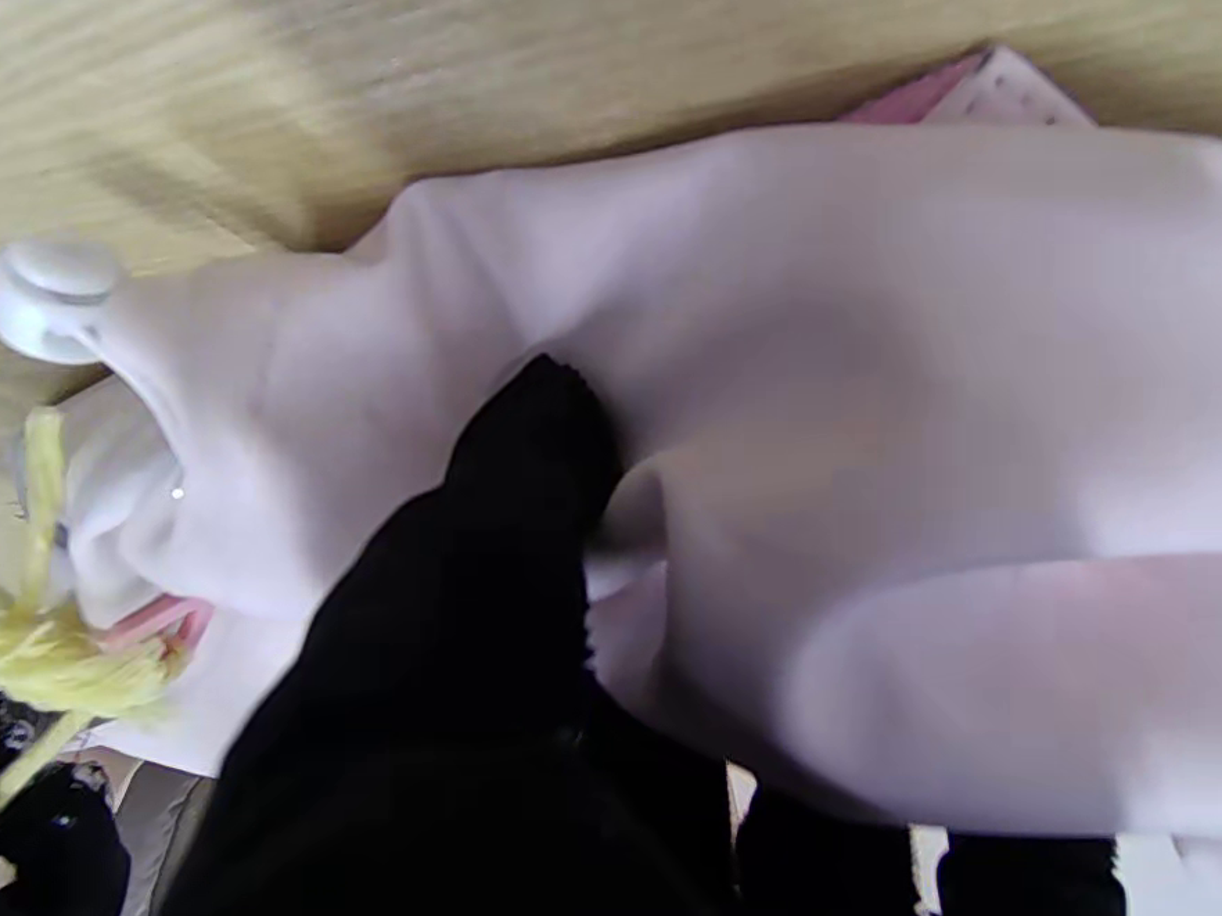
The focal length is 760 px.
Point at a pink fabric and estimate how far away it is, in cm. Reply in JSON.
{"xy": [989, 392], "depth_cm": 9.5}
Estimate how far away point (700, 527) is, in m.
0.092
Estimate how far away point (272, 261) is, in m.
0.136
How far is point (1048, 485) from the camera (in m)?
0.093
